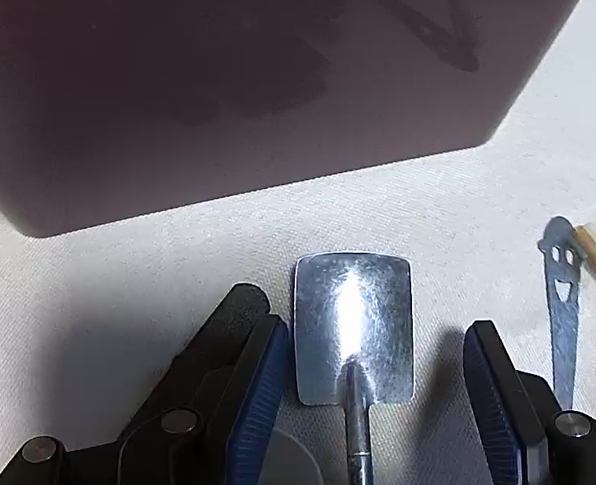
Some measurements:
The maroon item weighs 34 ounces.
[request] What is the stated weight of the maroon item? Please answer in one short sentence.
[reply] The maroon item weighs 34 ounces.
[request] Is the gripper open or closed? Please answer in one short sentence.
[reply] The gripper is open.
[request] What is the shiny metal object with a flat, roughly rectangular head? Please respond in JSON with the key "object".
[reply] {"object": "shovel-shaped spoon"}
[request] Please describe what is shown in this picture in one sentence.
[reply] A gripper is positioned around a shiny metal shovel-shaped spoon on a white cloth, with a dark maroon container behind it and a metal handle bearing a cut-out face to the right.
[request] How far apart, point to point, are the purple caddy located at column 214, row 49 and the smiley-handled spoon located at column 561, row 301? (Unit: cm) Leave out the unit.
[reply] 12.3
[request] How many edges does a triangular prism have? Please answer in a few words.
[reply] Nine edges.
